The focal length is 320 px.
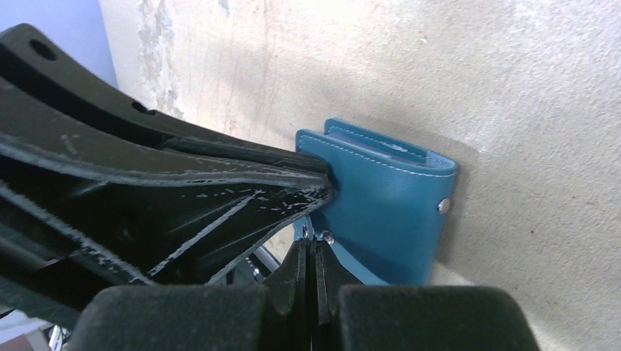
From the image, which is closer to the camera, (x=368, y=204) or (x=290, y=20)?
(x=368, y=204)

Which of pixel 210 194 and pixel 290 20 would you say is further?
pixel 290 20

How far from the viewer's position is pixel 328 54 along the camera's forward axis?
0.16 metres

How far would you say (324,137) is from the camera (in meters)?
0.15

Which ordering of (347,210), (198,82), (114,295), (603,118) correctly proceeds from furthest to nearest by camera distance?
1. (198,82)
2. (347,210)
3. (603,118)
4. (114,295)

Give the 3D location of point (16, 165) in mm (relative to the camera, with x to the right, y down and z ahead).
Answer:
(-78, -3, 82)

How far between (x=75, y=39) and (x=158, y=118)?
0.47 meters

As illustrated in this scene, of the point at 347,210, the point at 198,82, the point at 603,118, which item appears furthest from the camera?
the point at 198,82

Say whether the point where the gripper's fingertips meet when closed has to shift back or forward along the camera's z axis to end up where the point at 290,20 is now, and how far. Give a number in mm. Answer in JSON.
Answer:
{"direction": "forward", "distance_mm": 22}

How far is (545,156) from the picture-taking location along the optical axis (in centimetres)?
10.1

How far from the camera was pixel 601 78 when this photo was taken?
86 millimetres

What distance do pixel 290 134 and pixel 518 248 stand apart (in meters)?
0.13

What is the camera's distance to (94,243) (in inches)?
3.92

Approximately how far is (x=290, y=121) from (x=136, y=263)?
0.376ft

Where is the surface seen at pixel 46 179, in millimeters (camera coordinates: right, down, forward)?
(-76, 0, 88)

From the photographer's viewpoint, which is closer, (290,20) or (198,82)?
(290,20)

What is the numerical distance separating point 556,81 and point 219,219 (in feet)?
0.41

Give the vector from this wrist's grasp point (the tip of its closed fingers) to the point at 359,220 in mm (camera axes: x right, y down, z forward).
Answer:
(22, -17, -3)

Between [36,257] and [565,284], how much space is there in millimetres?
169

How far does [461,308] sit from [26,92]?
0.394 feet

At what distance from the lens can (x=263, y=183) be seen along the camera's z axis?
0.403 feet

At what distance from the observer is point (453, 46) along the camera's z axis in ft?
0.37

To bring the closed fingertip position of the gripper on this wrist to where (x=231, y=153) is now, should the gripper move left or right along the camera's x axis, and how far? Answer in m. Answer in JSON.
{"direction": "left", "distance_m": 0.031}

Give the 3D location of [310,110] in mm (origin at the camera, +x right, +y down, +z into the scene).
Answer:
(-3, -38, 178)

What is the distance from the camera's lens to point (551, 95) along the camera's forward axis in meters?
0.10

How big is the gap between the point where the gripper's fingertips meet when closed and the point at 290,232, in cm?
8.9

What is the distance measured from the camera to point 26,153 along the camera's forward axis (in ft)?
0.25
